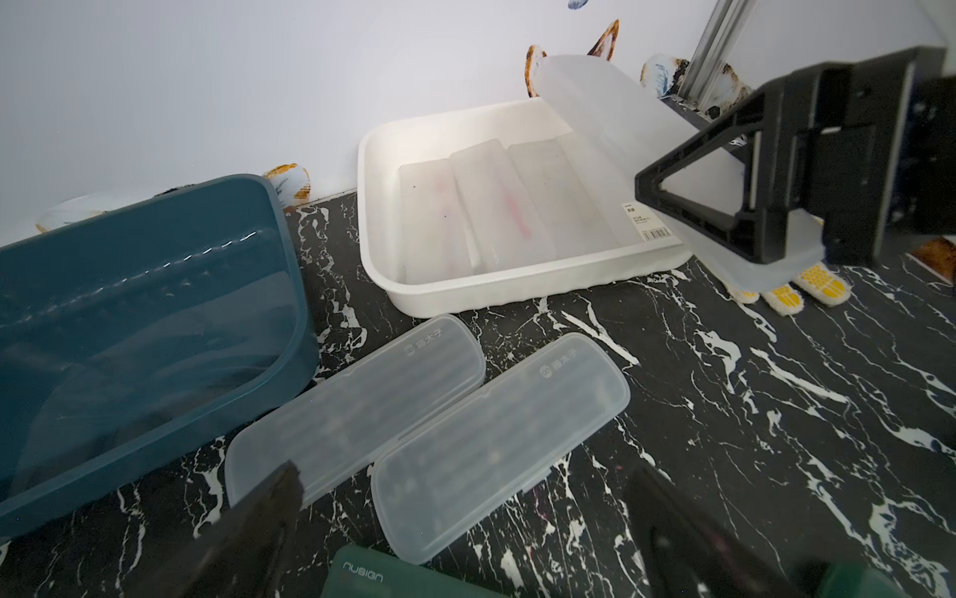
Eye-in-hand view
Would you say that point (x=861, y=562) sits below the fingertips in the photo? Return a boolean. True
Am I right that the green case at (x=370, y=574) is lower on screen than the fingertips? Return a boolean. True
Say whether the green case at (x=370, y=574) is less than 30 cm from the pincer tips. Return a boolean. True
